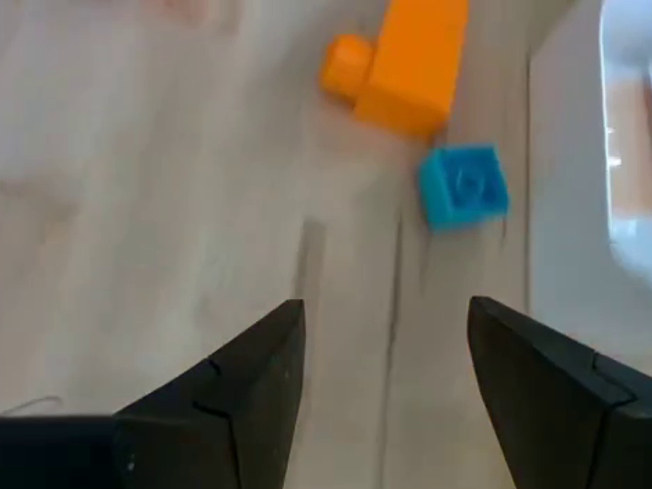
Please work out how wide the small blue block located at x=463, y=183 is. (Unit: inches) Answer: Around 1.5 inches.
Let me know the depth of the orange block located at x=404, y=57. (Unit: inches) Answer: Around 7.7 inches.
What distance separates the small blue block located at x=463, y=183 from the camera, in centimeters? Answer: Around 20.0 centimeters.
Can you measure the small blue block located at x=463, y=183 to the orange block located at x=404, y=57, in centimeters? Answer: Around 6.0 centimeters.
